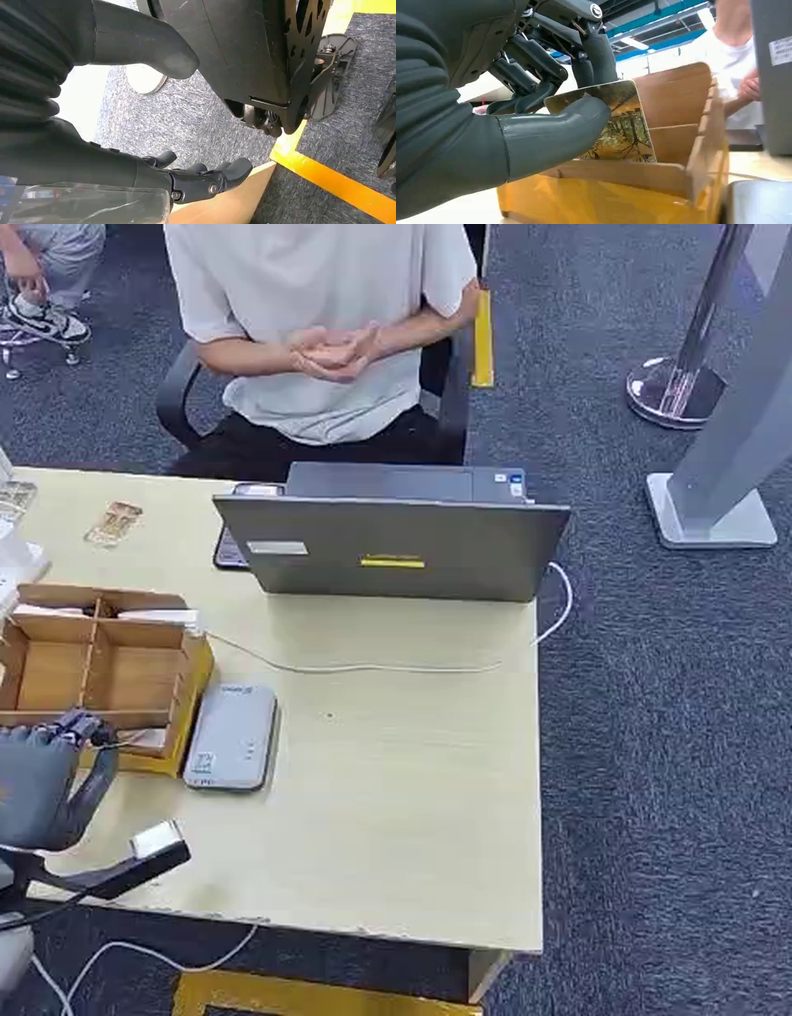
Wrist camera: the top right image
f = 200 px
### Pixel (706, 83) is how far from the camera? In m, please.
The camera is 0.197 m from pixel (706, 83).

